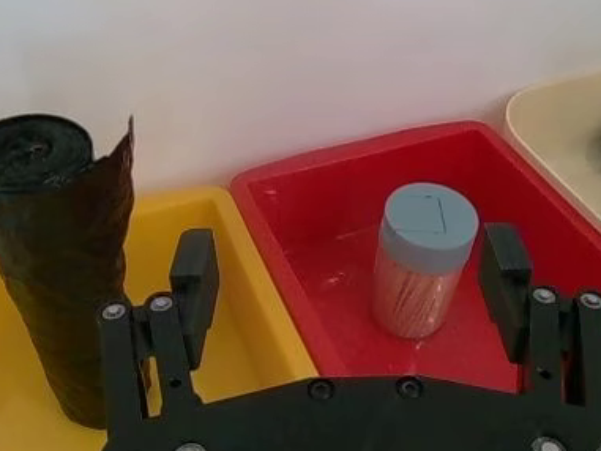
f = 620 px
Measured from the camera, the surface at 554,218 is 36.4 cm away.
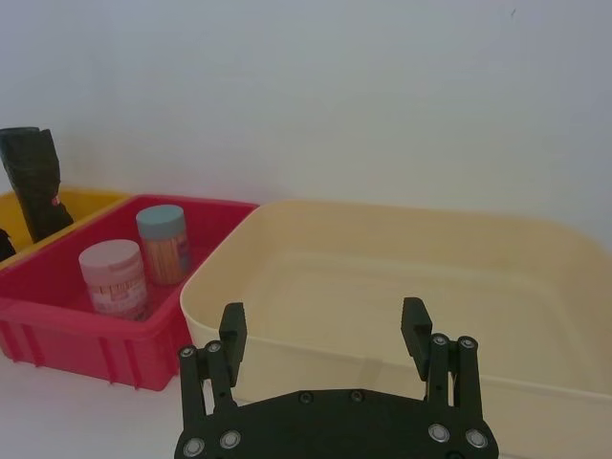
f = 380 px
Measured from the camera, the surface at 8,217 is 47.4 cm away.
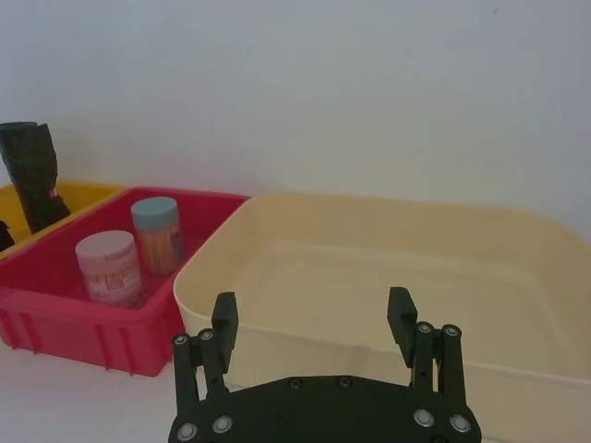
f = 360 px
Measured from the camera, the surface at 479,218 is 41.1 cm away.
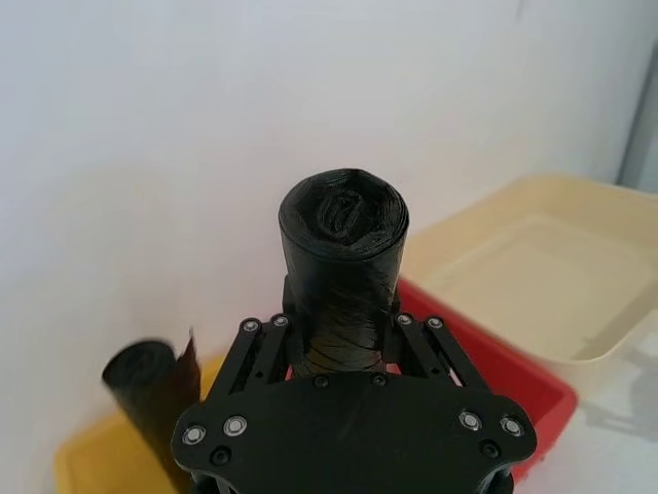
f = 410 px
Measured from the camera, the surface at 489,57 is 48.4 cm away.
